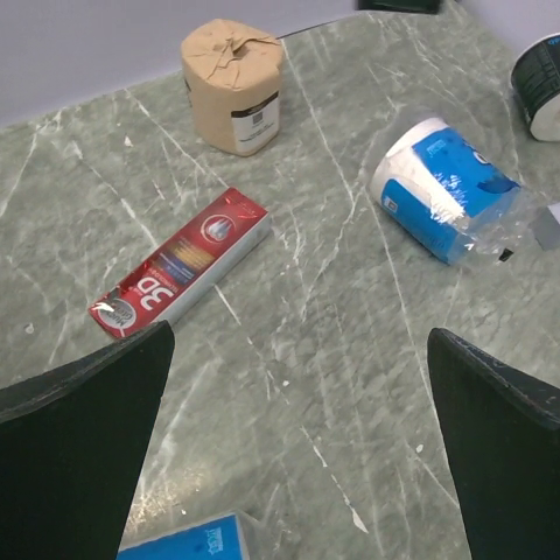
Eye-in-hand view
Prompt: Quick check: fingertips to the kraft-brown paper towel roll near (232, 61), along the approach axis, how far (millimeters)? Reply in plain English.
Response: Along where the gripper points, the separation between its tips and the kraft-brown paper towel roll near (232, 61) is 403 mm.

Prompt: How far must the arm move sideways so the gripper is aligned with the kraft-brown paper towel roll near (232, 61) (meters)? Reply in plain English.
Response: With respect to the gripper tips, the lateral displacement of the kraft-brown paper towel roll near (232, 61) is 0.087 m to the left.

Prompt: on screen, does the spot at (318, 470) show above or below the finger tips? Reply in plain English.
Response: The spot at (318, 470) appears below the finger tips in the photo.

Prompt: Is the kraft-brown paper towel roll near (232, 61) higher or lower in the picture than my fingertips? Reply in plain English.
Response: In the picture, the kraft-brown paper towel roll near (232, 61) appears higher than the fingertips.

